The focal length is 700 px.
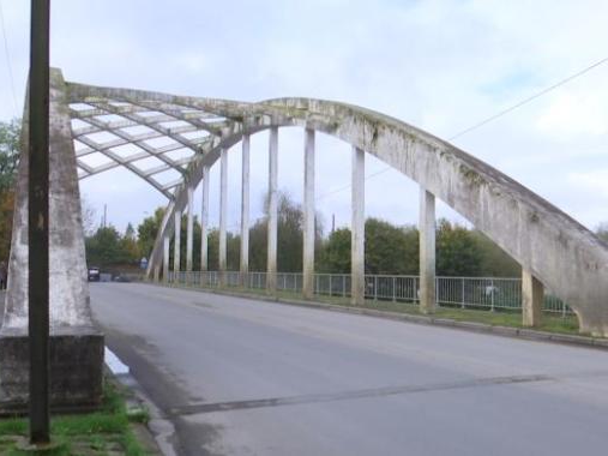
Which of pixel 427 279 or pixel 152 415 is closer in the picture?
pixel 152 415

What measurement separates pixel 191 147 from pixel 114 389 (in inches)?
1682

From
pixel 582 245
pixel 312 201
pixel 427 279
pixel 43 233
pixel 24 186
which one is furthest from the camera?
pixel 312 201

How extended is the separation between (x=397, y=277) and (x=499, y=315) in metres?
8.20

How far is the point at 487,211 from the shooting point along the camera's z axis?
19293 mm

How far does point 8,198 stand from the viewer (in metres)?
56.9

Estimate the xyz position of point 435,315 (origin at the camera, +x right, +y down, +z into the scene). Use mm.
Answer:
(3917, 2583, 20893)

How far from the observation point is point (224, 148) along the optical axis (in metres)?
46.5

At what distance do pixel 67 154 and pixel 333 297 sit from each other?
74.3 feet

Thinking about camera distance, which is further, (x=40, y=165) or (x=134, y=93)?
(x=134, y=93)

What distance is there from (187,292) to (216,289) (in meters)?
2.54

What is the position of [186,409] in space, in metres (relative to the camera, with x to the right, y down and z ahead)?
(-1.27, 1.96, 7.54)

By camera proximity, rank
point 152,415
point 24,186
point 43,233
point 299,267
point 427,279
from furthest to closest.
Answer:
point 299,267, point 427,279, point 24,186, point 152,415, point 43,233

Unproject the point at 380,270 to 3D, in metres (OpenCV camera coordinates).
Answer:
(4.86, 2.70, 44.47)

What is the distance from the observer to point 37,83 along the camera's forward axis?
5.48m

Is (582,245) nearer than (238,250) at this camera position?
Yes

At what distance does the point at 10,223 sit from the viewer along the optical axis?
5135 cm

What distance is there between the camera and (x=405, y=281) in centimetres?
2802

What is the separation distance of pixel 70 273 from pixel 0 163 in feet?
207

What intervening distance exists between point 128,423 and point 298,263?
52.1 m

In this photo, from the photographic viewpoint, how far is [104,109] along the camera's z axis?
129 feet

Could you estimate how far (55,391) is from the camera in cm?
679

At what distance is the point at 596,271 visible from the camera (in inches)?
599
